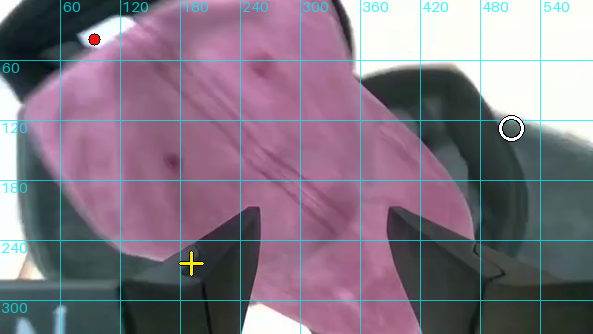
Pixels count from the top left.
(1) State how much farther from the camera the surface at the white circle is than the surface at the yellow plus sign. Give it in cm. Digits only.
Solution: 16.8
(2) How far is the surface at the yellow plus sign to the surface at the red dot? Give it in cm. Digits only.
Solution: 19.0
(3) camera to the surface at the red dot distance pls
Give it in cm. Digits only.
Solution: 18.6
